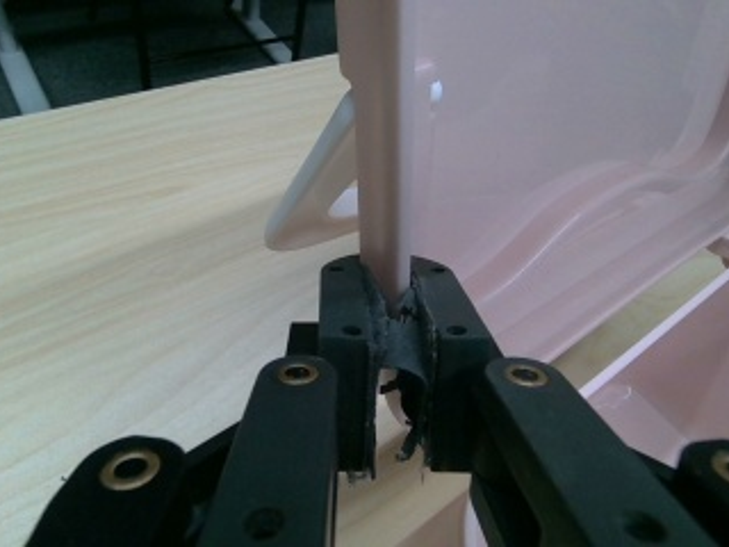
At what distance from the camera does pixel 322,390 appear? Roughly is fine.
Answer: Approximately 68 mm.
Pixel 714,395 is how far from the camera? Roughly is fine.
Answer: The camera is 272 mm from pixel 714,395.
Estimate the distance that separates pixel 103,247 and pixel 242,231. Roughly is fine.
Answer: About 84 mm.
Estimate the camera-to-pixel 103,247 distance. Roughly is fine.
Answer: About 292 mm from the camera.
